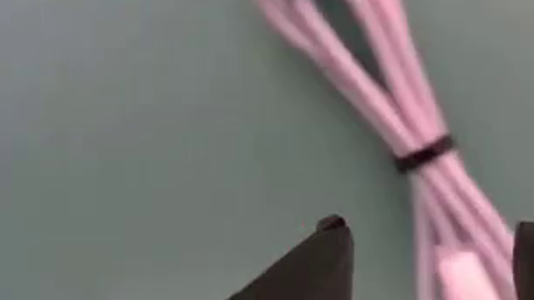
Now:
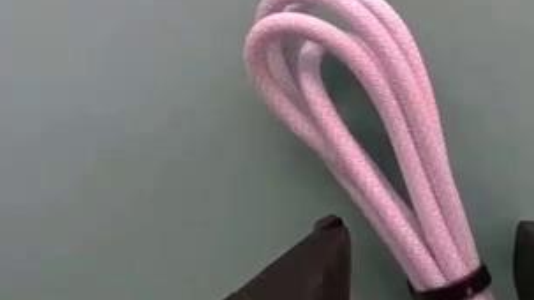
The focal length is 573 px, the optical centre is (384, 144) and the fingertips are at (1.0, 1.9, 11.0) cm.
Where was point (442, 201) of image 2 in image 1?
[415, 86]
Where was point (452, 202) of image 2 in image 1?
[421, 85]
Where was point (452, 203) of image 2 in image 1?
[421, 86]
